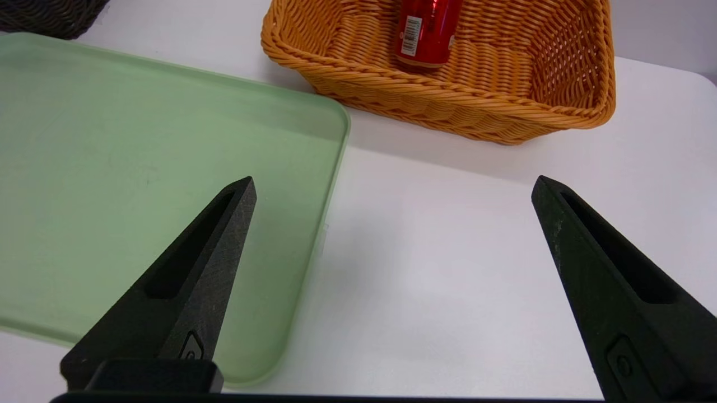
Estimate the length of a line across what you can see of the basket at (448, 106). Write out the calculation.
Real size: about 26.3 cm
Edges: (298, 72), (614, 72)
Apparent size = 614 - 298 = 316 px
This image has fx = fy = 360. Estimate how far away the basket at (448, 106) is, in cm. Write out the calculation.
Distance = focal length * real size / apparent size = 360 * 26.3 / 316 = 30.0 cm
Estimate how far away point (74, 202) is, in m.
0.32
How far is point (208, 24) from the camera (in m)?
0.42
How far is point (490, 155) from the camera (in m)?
0.37
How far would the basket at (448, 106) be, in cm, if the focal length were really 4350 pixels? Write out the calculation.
Distance = focal length * real size / apparent size = 4350 * 26.3 / 316 = 362.0 cm
